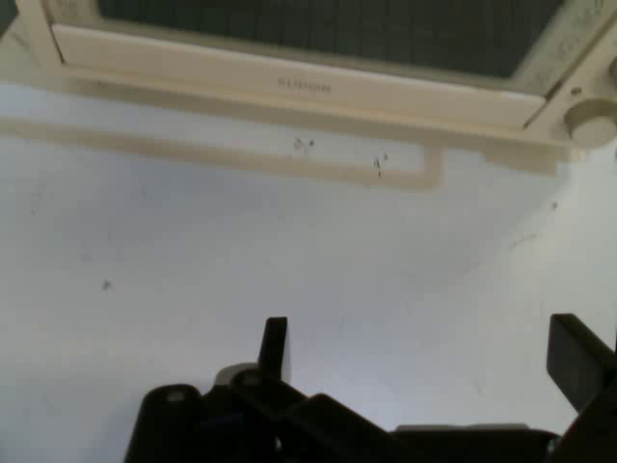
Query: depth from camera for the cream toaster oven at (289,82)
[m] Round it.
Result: ~0.48 m
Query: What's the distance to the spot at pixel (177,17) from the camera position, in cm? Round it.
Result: ~44 cm
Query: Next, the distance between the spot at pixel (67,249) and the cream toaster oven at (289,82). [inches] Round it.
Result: ~9 in
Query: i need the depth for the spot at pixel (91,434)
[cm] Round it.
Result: ~41 cm
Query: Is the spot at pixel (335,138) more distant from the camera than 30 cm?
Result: Yes
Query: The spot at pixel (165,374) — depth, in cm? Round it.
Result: ~43 cm
